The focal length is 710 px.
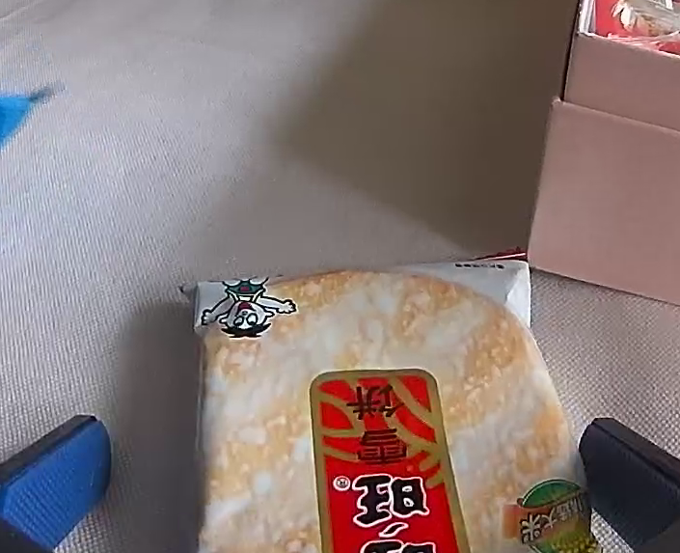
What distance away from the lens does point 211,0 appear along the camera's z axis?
0.32 meters

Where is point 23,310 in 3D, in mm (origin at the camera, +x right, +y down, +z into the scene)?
(-86, 10, 182)

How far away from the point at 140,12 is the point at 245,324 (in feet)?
0.74

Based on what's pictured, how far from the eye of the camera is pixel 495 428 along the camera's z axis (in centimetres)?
13.8

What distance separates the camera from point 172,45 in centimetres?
29.0

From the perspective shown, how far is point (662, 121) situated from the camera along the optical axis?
145 mm

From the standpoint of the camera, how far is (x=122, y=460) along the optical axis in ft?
0.49

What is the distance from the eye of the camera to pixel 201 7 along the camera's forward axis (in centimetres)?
31.9

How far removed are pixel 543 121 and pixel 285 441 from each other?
0.538 ft

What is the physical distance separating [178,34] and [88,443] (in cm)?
21.8

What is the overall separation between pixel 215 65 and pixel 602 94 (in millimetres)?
173

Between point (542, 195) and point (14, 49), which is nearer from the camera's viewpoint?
point (542, 195)

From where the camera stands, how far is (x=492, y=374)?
0.15 metres

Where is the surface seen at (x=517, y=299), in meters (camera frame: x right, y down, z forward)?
(0.041, 0.006, 0.165)

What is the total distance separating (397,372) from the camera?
146 mm

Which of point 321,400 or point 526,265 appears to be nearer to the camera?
point 321,400

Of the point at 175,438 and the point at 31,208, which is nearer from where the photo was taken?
the point at 175,438
